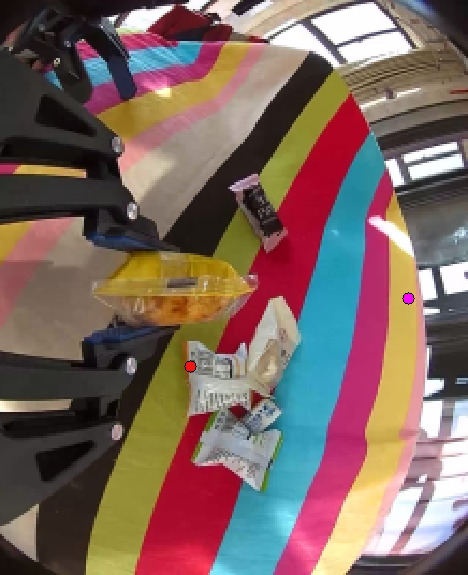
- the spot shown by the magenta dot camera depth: 21.0 centimetres
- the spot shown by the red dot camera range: 15.1 centimetres
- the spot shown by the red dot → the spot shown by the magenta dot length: 26.3 centimetres
